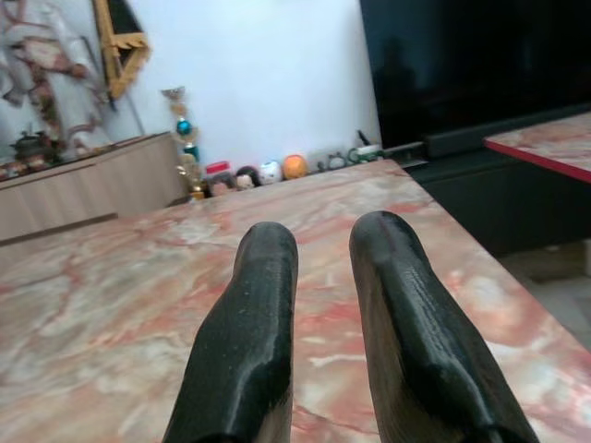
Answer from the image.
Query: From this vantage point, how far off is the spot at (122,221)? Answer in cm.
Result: 97.2 cm
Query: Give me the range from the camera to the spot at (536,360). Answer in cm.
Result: 26.5 cm
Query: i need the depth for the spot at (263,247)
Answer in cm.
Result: 9.1 cm
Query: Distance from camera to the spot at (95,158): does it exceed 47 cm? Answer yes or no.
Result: yes
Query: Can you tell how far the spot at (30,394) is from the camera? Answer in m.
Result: 0.374 m
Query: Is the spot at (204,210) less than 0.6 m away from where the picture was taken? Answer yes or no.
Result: no
